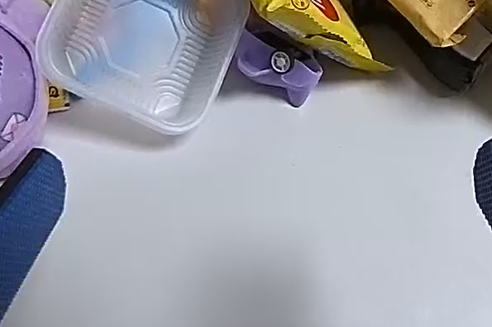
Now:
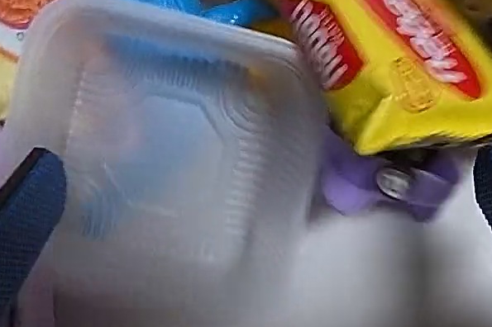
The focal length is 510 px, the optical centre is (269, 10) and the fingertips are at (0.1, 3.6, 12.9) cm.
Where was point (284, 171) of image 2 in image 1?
[212, 56]
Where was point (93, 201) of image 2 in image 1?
[88, 60]
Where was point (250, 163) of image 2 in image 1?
[191, 54]
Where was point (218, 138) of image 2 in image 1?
[175, 35]
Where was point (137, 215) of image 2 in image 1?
[115, 73]
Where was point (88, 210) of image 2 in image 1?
[84, 65]
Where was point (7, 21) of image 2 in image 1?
out of view
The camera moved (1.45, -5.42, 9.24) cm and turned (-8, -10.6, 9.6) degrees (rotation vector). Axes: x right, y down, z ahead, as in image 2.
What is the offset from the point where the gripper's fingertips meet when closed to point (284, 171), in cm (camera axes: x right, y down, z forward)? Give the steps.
Match in image 1: (212, 56)
Lens distortion: small
Without the rotation = (212, 56) rotated by (8, 10.6, -9.6) degrees = (309, -14)
Parallax in y = -14 − 171 = -185 px
Pixels from centre = -14 − 10 = -24 px
Depth = (focal length × move down − pixels from centre × move ahead) / parallax = (510 × (-5.42) − (-24) × 9.24) / (-185) = (-2764.2 − (-221.76)) / (-185) = -2542.44 / (-185) = 13.7 cm
Right of the camera ≈ 0.4 cm
Down from the camera ≈ 4.5 cm
From the fingertips = (right, down, depth) − fingertips = (0.4, 4.5, 13.7) − (0.1, 3.6, 12.9) = (0.3, 0.9, 0.8) cm
Would the fingertips close on that exact spot? maybe
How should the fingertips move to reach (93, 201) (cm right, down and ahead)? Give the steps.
Match in image 1: (88, 60)
Lens distortion: large, but it mostly cancels out here
Without the rotation = (88, 60) rotated by (8, 10.6, -9.6) degrees = (194, 8)
Parallax in y = 8 − 201 = -193 px
Pixels from centre = 8 − 10 = -2 px
Depth = (focal length × move down − pixels from centre × move ahead) / parallax = (510 × (-5.42) − (-2) × 9.24) / (-193) = (-2764.2 − (-18.48)) / (-193) = -2745.72 / (-193) = 14.2 cm
Right of the camera ≈ -5.4 cm
Down from the camera ≈ 5.9 cm
From the fingertips = (right, down, depth) − fingertips = (-5.4, 5.9, 14.2) − (0.1, 3.6, 12.9) = (-5.5, 2.3, 1.3) cm
Would the fingertips close on that exact spot? no
